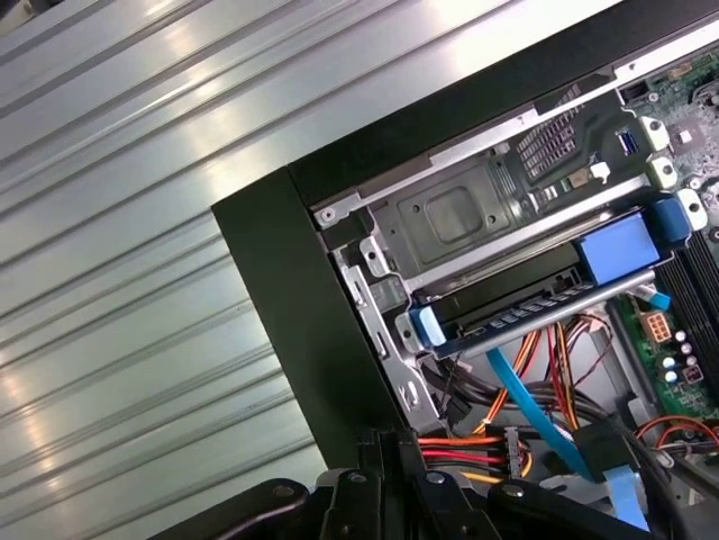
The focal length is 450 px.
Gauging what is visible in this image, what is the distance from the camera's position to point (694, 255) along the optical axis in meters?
0.305

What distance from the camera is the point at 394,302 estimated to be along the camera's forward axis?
194mm

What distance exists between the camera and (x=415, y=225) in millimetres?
343

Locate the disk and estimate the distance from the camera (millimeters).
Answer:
(528, 316), 195 millimeters

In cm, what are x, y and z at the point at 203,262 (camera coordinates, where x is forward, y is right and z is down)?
(36.9, -12.9, -1.1)

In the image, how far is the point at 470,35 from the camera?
34.1cm

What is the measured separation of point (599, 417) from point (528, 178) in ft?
0.548

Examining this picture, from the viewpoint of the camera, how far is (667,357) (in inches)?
12.10

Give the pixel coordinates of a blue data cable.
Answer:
(525, 396)

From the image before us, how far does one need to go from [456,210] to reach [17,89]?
38.7 centimetres

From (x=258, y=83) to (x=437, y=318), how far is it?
26.7 centimetres

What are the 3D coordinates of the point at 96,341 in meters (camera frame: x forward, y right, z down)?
(0.378, -0.226, 0.056)

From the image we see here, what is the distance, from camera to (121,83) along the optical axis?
37.0 centimetres

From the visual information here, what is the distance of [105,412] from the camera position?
0.377 meters

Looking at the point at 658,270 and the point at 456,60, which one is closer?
the point at 658,270

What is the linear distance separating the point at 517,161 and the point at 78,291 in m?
0.375

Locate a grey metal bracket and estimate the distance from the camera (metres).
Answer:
[472, 219], 0.339 metres

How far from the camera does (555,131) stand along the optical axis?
24.8 cm

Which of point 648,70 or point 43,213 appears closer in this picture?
point 648,70

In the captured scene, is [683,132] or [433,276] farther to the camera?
[683,132]
